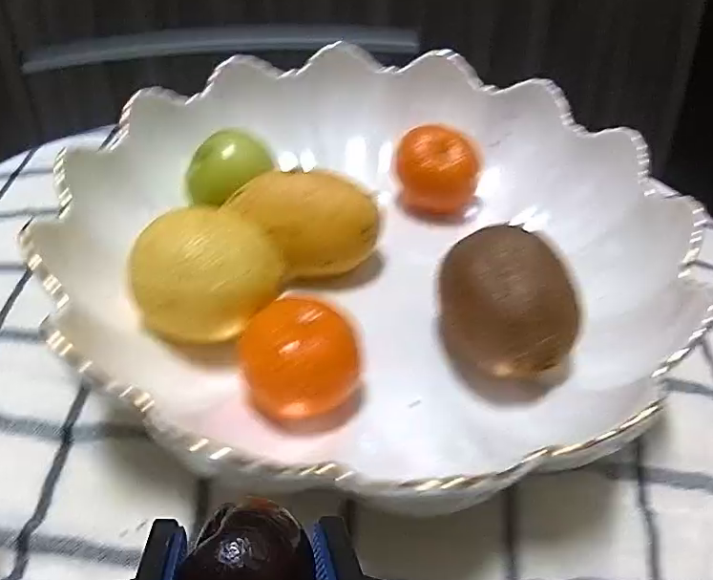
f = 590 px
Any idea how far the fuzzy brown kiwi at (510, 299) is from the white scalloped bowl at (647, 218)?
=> 10 cm
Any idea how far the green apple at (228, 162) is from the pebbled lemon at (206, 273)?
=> 9 cm
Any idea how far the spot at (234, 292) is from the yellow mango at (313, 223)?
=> 5 cm
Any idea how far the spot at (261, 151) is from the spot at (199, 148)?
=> 3 cm
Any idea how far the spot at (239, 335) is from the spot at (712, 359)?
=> 24 cm
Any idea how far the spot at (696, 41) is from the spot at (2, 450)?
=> 92 cm
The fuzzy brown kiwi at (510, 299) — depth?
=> 21 cm
